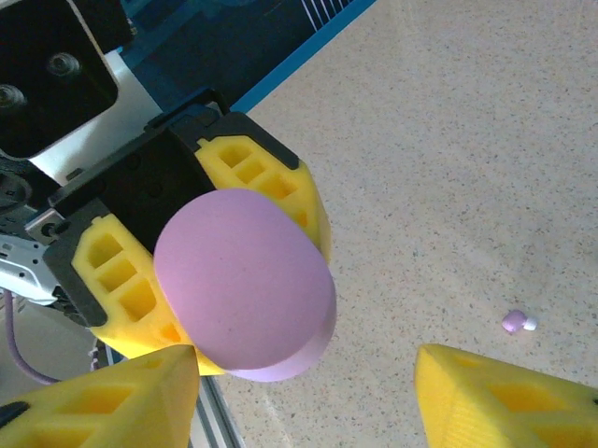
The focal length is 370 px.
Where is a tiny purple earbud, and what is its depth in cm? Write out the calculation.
Pixel: (516, 321)
Edges: (502, 322), (532, 318)
Size in pixels = √((532 - 502)² + (322 - 318)²) = 30 px
Physical size ≈ 2.6 cm
Depth = focal length · physical size / size in pixels = 370 · 2.6 / 30 = 32.1 cm
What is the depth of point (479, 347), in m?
0.342
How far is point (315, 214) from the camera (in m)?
0.117
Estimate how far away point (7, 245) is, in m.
0.391
